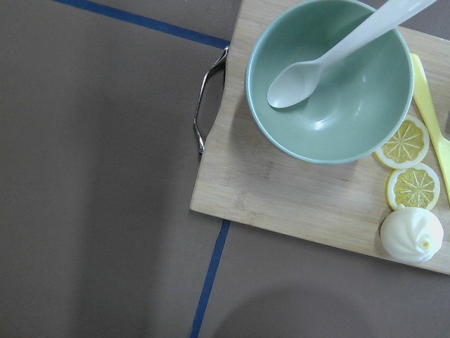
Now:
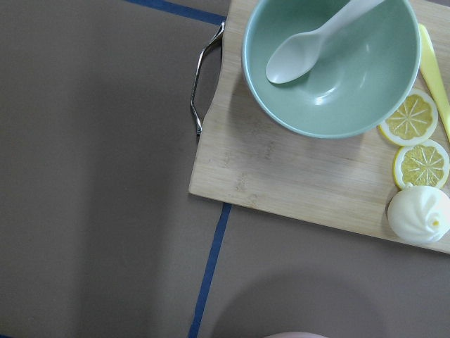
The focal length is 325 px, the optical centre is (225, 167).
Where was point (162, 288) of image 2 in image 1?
[161, 301]
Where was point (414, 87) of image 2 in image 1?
[407, 114]
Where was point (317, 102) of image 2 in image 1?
[315, 127]
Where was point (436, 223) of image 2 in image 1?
[426, 244]
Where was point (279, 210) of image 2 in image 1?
[277, 227]
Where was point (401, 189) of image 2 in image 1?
[393, 210]
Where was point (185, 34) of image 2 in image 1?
[190, 57]
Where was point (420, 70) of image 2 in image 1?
[413, 98]
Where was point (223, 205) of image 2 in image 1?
[223, 221]
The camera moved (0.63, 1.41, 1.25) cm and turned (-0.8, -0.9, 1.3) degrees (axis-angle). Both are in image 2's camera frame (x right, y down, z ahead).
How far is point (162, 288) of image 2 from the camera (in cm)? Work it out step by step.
Match in image 1: (161, 301)
Lens distortion: small
With the camera's turn undone = (161, 301) rotated by (0.8, 0.9, -1.3) degrees = (170, 297)
Parallax in y = 297 − 288 = 9 px, too small to triangulate
Depth by eye ≈ 35.1 cm
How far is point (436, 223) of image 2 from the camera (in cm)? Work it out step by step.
Match in image 1: (426, 244)
Lens distortion: small
With the camera's turn undone = (426, 244) rotated by (0.8, 0.9, -1.3) degrees = (434, 235)
Parallax in y = 235 − 223 = 12 px
Pixels from centre = 235 − 167 = 68 px
Depth = (focal length × move down − pixels from centre × move ahead) / parallax = (325 × 1.41 − 68 × 1.25) / 12 = (458.25 − 85) / 12 = 373.25 / 12 = 31.1 cm
